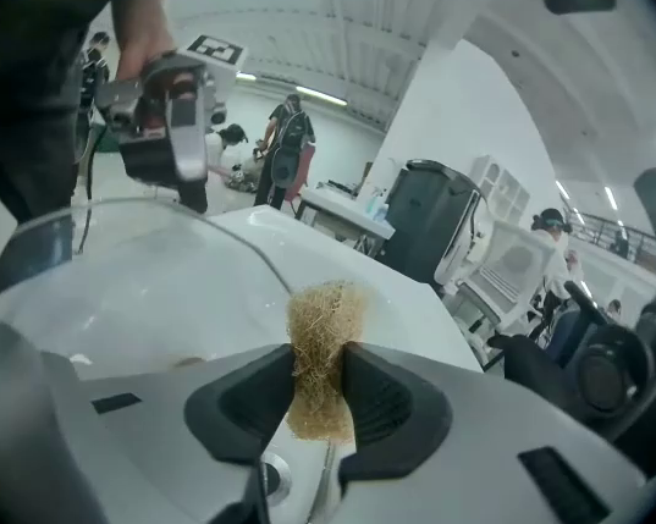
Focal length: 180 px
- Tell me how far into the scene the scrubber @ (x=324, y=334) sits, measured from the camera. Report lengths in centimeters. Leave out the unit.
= 9.4
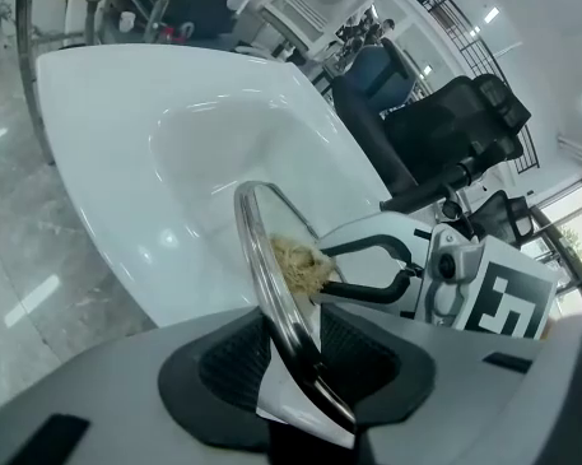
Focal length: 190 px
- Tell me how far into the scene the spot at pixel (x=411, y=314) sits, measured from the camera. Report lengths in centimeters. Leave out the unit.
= 14.1
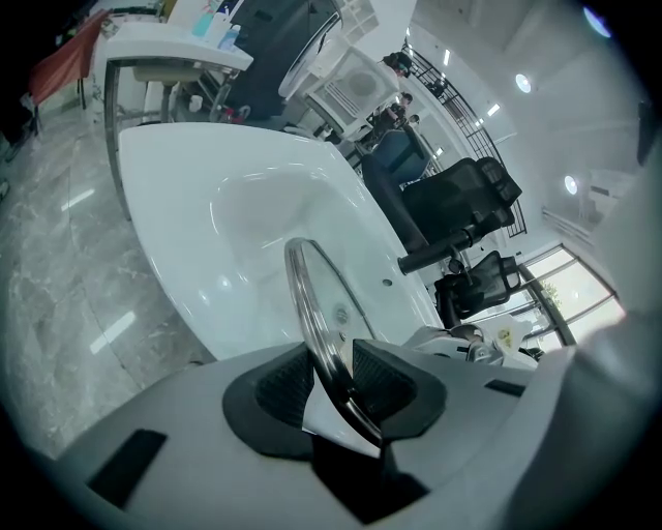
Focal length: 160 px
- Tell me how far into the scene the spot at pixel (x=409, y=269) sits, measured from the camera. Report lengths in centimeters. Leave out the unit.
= 32.5
